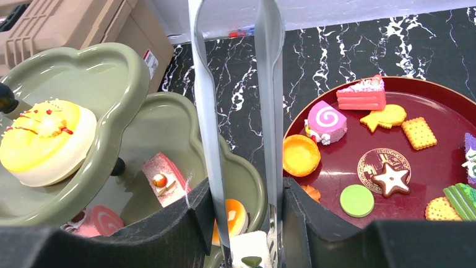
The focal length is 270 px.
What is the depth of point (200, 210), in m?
0.099
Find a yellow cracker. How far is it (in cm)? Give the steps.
Pixel: (418, 132)
Endpoints: (411, 119), (426, 147)
Apparent span = sqrt((426 - 411)**2 + (147 - 119)**2) = 32 px
Actual span ~ 4.6 cm
Depth = focal length * actual span / apparent span = 270 * 4.6 / 32 = 38.8 cm
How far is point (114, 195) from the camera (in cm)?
31.8
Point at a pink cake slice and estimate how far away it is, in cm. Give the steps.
Pixel: (325, 124)
Endpoints: (309, 113), (341, 136)
Apparent span = sqrt((341 - 309)**2 + (136 - 113)**2) = 39 px
Actual span ~ 6.1 cm
Depth = focal length * actual span / apparent span = 270 * 6.1 / 39 = 42.2 cm
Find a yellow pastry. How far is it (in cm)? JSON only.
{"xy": [48, 138], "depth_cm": 18.2}
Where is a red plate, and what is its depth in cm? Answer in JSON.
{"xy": [352, 157], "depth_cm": 40.1}
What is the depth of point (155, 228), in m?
0.078
